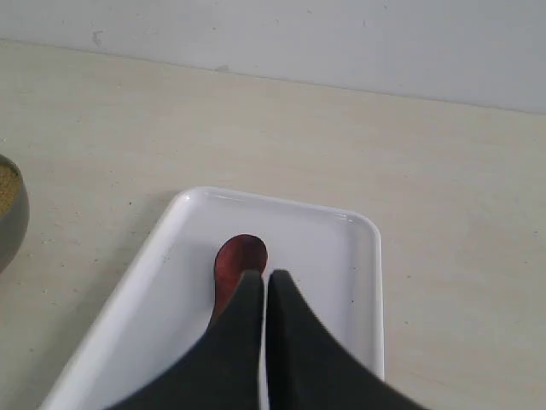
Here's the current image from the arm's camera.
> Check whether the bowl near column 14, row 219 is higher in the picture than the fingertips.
Yes.
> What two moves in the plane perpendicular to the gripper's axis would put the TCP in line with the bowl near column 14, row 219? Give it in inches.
7.1 in to the left, 2.1 in down.
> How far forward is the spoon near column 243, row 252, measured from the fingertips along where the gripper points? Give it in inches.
Approximately 8.1 in.
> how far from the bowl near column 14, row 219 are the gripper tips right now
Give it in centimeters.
Approximately 25.5 cm.
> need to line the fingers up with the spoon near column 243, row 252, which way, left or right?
Left.
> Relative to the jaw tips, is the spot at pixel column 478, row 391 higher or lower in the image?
Lower.
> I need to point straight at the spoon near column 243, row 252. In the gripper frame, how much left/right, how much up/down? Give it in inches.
0.8 in to the left, 3.9 in down.
